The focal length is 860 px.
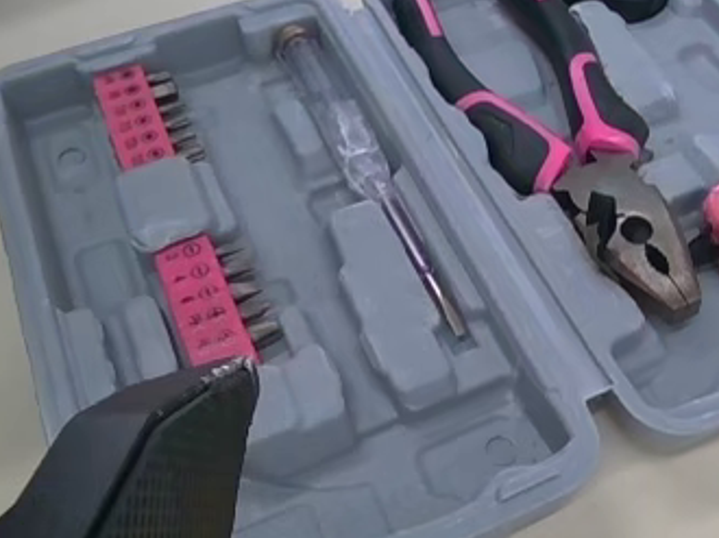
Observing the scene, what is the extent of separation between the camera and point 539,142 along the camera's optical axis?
255 millimetres

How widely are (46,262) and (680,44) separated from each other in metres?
0.215

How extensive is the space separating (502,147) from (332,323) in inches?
3.02

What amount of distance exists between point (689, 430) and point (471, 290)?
0.068 metres

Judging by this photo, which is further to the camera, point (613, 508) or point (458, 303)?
point (458, 303)

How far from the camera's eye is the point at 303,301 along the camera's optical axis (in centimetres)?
24.0

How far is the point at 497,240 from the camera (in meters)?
0.237

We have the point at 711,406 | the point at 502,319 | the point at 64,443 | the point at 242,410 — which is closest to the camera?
the point at 64,443

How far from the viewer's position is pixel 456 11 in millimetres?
310

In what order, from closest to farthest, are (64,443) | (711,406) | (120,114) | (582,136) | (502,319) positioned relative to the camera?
(64,443)
(711,406)
(502,319)
(582,136)
(120,114)

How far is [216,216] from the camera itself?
0.829 feet

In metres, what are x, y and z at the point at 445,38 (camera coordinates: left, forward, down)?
(-0.030, 0.291, -0.078)

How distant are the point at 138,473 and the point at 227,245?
179 millimetres

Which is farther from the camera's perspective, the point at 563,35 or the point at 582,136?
the point at 563,35

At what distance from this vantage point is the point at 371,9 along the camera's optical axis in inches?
11.78

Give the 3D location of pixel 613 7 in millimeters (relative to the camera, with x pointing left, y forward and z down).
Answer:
(-90, 299, -93)

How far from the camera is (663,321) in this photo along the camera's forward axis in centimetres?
22.7

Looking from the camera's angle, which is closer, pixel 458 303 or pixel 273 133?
pixel 458 303

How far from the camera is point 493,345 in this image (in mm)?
224

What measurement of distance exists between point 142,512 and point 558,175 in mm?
200

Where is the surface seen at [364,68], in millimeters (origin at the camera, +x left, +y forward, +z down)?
(-3, 281, -64)

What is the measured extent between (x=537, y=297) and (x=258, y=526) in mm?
91

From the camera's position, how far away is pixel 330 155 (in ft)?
0.893
